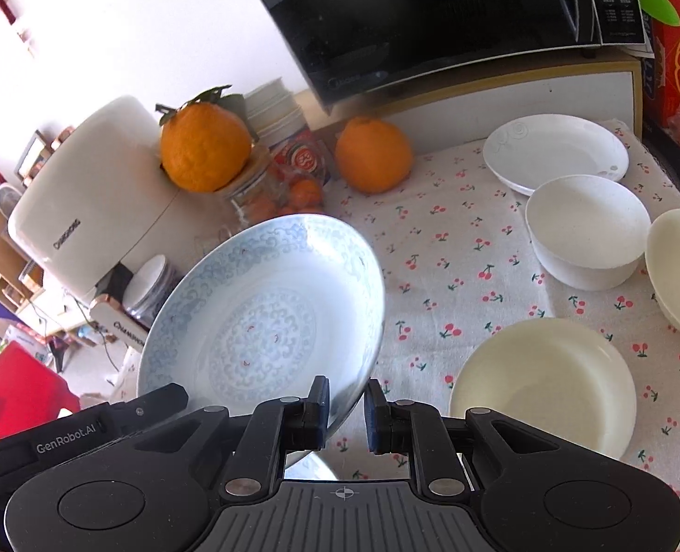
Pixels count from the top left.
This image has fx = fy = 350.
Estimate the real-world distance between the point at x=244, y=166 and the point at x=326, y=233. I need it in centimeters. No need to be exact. 20 cm
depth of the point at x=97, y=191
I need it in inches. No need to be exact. 11 in
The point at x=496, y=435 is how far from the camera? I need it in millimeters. 69 mm
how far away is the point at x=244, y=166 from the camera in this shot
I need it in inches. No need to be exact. 14 in
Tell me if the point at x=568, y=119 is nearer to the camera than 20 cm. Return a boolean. false
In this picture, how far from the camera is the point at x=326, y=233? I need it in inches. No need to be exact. 7 in
